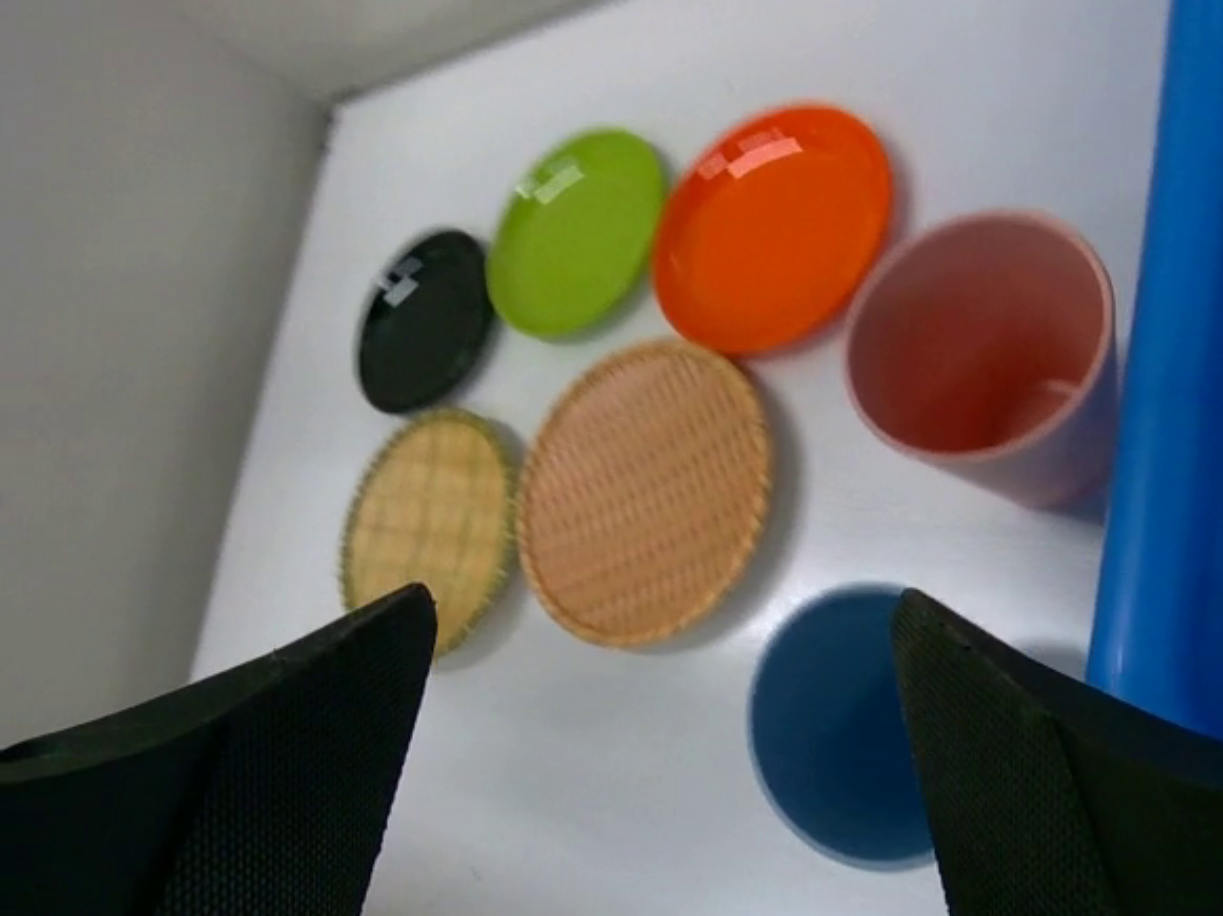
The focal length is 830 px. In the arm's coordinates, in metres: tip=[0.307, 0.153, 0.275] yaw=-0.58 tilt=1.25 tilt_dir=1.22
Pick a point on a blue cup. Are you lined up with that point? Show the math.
Blue cup: at (826, 710)
Going straight down, the gripper lands at: (1021, 697)
Gap right in the picture ~ -0.046 m
Gap up in the picture ~ -0.009 m
Picture right, in the arm's axes = (cos(yaw), sin(yaw)) = (cos(-0.58), sin(-0.58)) = (0.836, -0.548)
Picture up, in the arm's axes = (-sin(yaw), cos(yaw)) = (0.548, 0.836)
Move = gap right * picture right + gap up * picture up = -0.046 * (0.836, -0.548) + (-0.009) * (0.548, 0.836) = (-0.043, 0.018) m
Goal = tip + move = (0.307, 0.153) + (-0.043, 0.018) = (0.264, 0.171) m
Distance to move = sqrt((-0.043)**2 + 0.018**2) = 0.047 m
Lined up (within 0.02 m)? 0.047 >= 0.02, so no
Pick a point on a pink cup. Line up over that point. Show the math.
Pink cup: at (979, 327)
Going straight down, the gripper lands at: (1021, 697)
Gap right in the picture ~ 0.018 m, after correcting for the viewing angle (in raw pixels, the point is left of the landing spot)
Gap up in the picture ~ 0.133 m
Picture right, in the arm's axes = (cos(yaw), sin(yaw)) = (cos(-0.58), sin(-0.58)) = (0.836, -0.548)
Picture up, in the arm's axes = (-sin(yaw), cos(yaw)) = (0.548, 0.836)
Move = gap right * picture right + gap up * picture up = 0.018 * (0.836, -0.548) + 0.133 * (0.548, 0.836) = (0.088, 0.101) m
Goal = tip + move = (0.307, 0.153) + (0.088, 0.101) = (0.395, 0.254) m
Distance to move = sqrt(0.088**2 + 0.101**2) = 0.134 m
Lined up before the move (within 0.02 m)? 0.134 >= 0.02, so no
